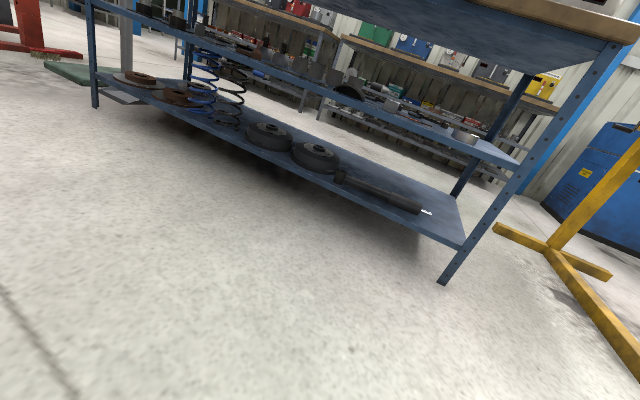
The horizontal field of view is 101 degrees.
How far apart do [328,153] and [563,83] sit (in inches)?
117.39

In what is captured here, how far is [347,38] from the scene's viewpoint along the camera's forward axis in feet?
8.60

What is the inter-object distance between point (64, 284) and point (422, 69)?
9.289ft

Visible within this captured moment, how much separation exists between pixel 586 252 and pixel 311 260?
2.29m

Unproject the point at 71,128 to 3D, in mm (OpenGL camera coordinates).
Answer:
(-1067, 307, -1137)

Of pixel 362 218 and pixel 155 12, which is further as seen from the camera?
pixel 155 12

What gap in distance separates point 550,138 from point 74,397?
3.936ft

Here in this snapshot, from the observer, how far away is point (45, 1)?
13.829 ft

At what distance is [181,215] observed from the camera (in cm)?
88.1

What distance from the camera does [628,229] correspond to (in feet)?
7.39

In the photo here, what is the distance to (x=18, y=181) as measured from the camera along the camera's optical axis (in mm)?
781

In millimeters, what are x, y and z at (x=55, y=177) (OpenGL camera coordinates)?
(-844, 72, -845)

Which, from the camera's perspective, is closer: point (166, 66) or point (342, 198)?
point (342, 198)

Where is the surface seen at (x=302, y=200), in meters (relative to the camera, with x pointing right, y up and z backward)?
(-0.082, -0.002, -1.245)

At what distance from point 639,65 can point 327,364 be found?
3.73 m

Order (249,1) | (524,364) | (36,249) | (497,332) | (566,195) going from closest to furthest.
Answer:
(36,249) → (524,364) → (497,332) → (566,195) → (249,1)

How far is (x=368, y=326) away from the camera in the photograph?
0.73 meters

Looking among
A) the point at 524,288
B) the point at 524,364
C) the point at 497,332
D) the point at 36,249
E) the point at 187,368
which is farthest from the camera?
the point at 524,288

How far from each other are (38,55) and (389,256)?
2563 mm

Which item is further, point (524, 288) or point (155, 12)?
point (155, 12)

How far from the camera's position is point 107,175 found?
36.96 inches

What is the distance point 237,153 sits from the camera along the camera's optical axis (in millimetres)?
1477

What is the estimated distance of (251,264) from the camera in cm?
79.3
